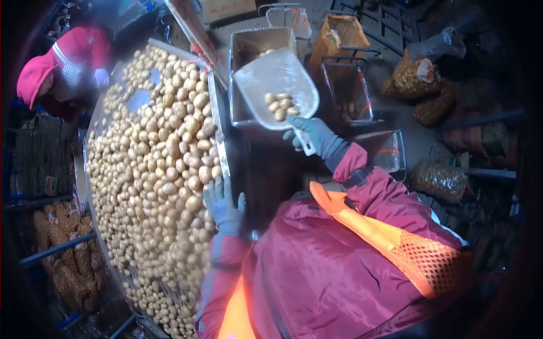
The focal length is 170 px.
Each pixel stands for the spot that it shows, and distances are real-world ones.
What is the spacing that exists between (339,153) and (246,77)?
1.168 feet

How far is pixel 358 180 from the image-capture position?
0.348 m

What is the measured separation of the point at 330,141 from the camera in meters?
0.374

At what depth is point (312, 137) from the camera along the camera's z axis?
1.298 feet

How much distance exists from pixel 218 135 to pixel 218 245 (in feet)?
1.096

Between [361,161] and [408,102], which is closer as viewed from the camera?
[361,161]

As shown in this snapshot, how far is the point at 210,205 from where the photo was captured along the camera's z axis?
0.480 metres

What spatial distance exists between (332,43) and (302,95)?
0.489 meters

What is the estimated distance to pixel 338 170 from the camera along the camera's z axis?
1.205 ft

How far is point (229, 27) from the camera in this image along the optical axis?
133.7 cm

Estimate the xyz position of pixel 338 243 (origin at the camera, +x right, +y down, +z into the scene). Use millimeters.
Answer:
(95, 103, 195)

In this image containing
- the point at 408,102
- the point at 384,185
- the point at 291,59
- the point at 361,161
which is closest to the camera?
the point at 384,185

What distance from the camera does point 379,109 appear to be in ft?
3.929

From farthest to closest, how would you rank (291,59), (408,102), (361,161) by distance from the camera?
(408,102)
(291,59)
(361,161)

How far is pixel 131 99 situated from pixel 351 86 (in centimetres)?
122.4

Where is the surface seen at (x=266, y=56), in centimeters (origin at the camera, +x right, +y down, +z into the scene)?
(0.2, -32.9, 45.9)

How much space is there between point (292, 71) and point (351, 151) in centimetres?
29.4

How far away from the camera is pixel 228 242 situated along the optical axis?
0.412 meters

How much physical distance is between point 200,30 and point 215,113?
0.939 ft

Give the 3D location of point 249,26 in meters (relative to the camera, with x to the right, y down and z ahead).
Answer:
(-0.159, -1.386, 1.343)

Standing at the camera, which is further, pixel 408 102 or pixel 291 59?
pixel 408 102

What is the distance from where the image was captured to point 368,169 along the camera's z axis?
1.130 feet
